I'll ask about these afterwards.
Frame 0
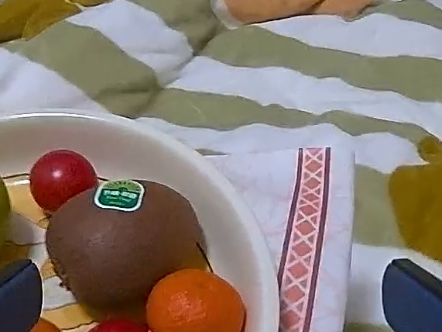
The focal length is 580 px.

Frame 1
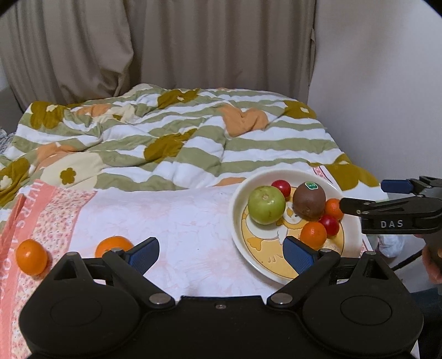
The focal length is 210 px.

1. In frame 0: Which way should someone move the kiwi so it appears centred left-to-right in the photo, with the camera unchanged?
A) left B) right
B)
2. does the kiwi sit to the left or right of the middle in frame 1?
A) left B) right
B)
